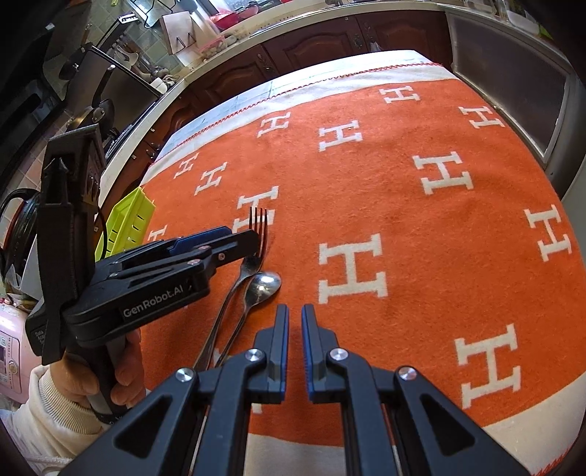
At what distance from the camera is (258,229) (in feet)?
0.636

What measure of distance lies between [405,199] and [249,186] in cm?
15.6

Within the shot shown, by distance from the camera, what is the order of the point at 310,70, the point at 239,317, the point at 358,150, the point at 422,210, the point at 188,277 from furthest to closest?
the point at 310,70 → the point at 358,150 → the point at 239,317 → the point at 422,210 → the point at 188,277

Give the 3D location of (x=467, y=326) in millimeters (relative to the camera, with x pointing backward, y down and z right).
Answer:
(-98, 44, 103)

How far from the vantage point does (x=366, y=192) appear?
6.56 inches

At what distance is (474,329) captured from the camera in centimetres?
9.5

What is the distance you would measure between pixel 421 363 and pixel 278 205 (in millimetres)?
168

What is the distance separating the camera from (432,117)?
0.172 metres

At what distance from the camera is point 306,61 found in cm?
61.7

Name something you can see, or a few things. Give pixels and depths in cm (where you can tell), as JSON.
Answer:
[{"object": "grey appliance", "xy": [513, 77]}, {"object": "small spoon", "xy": [262, 287], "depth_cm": 16.3}, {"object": "fork", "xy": [251, 266], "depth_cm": 18.0}, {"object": "lime green utensil tray", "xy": [126, 220], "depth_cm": 26.2}]

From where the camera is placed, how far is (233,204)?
0.738 feet

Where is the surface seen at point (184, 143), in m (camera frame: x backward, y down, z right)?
(-0.397, -0.233, -0.233)

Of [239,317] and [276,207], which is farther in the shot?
[276,207]

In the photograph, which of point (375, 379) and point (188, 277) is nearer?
point (375, 379)

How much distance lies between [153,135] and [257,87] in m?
0.372

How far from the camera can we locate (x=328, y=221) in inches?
6.66

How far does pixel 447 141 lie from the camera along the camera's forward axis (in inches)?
6.04

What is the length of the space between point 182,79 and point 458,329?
1085 millimetres
